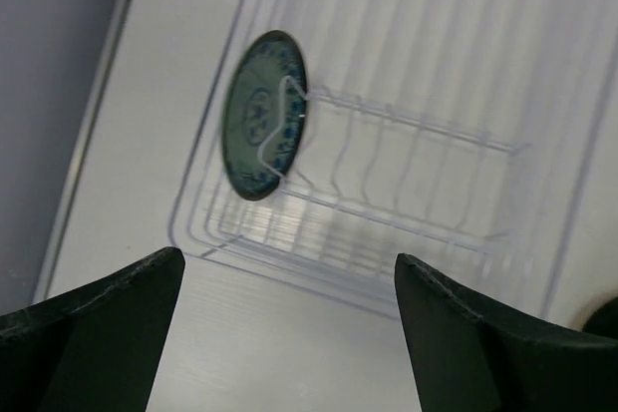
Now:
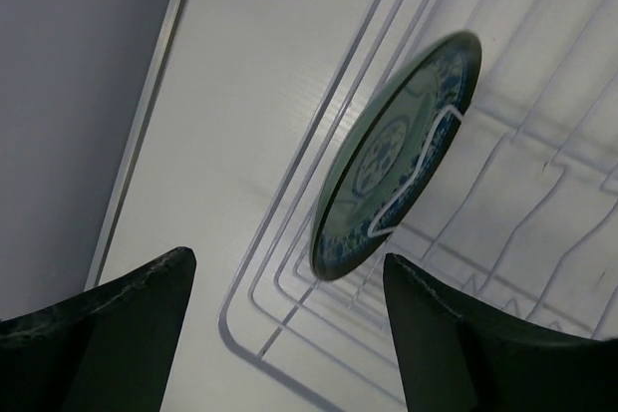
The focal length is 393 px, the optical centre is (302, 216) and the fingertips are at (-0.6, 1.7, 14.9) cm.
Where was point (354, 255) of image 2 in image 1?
[263, 189]
